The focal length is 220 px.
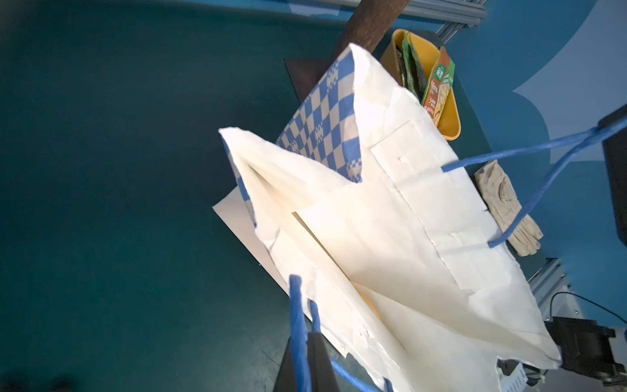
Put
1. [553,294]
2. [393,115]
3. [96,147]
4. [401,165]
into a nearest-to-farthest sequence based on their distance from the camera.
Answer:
[393,115], [401,165], [96,147], [553,294]

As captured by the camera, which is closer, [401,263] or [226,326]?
[401,263]

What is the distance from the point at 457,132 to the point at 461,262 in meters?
0.361

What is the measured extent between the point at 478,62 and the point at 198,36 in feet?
2.465

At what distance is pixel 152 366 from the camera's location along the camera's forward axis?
24.3 cm

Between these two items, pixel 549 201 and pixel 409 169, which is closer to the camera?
pixel 409 169

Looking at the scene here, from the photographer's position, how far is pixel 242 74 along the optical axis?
36.5 centimetres

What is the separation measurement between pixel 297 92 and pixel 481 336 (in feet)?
1.310

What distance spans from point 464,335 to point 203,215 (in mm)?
323

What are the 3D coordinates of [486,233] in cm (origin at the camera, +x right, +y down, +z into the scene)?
(14.6, 2.3, 18.3)

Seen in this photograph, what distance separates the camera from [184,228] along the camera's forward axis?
288 mm

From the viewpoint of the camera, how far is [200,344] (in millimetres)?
264

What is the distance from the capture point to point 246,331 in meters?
0.285

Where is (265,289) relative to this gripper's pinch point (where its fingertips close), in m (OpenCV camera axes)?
(-0.063, 0.060, 0.209)

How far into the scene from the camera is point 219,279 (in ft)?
0.940

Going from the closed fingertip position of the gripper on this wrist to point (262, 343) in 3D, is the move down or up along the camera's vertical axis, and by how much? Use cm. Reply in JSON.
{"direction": "down", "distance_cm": 12.1}

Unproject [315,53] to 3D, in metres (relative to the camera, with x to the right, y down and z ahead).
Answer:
(0.009, -0.278, 0.432)

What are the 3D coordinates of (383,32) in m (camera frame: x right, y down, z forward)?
(0.104, -0.229, 0.311)

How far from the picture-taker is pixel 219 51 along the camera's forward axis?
0.358 metres

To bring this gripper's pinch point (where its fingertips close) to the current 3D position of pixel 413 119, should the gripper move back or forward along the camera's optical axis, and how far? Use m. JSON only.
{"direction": "forward", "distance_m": 0.056}

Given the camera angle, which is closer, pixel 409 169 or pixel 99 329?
pixel 409 169

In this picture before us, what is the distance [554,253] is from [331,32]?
30.57 inches

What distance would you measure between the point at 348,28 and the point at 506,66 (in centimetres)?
56.6

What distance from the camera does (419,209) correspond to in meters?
0.188

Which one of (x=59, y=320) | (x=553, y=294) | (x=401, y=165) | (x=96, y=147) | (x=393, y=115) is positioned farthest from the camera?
(x=553, y=294)

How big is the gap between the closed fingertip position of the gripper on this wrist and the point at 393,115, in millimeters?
130

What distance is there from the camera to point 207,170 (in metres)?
0.313
